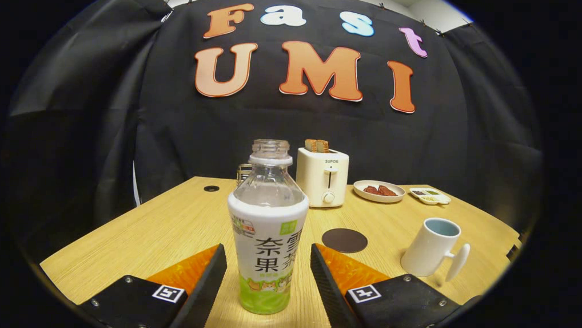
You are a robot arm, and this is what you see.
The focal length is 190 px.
Prompt: is the point at (216, 123) further away than 100 cm from cam
Response: no

Prompt: Point to the bottle. If something is missing from the image, reply "null".
Response: (268, 232)

Prompt: What's the 3D distance the point at (402, 137) to the point at (134, 271) (cm)? Round it. Tell me briefly.
Response: Roughly 102 cm in a straight line.

